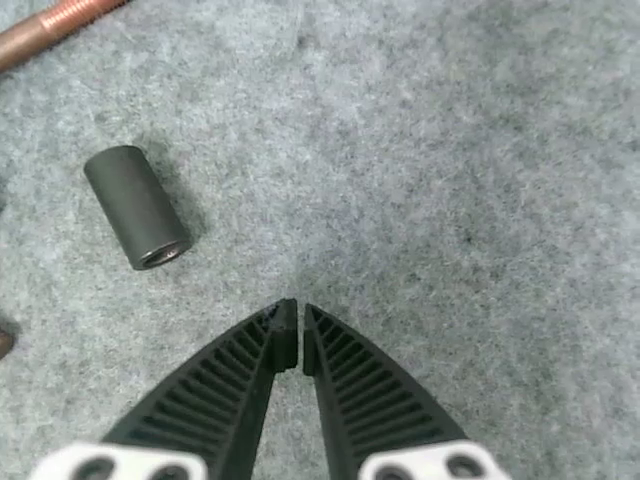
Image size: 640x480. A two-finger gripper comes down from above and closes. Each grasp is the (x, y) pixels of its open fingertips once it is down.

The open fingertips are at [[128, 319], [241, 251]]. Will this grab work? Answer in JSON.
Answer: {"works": false, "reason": "slips"}

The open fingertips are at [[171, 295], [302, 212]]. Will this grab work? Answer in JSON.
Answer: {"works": false, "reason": "misses"}

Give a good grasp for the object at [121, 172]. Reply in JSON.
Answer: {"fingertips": [[89, 240], [201, 177]]}

